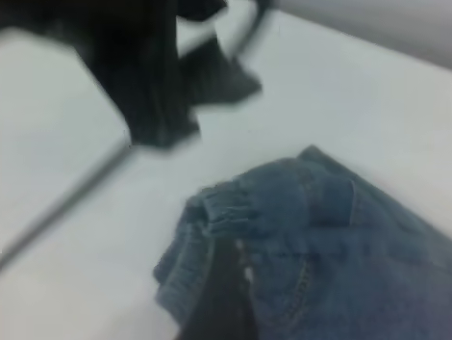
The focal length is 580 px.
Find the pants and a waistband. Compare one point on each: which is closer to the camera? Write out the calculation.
Pants: pixel (359, 259), depth ≈ 48.8 cm
Waistband: pixel (201, 240), depth ≈ 54.8 cm
Comparison: 48.8 < 54.8
Closer: pants
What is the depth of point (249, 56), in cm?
67.2
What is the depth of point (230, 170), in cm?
59.6
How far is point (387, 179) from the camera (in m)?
0.545
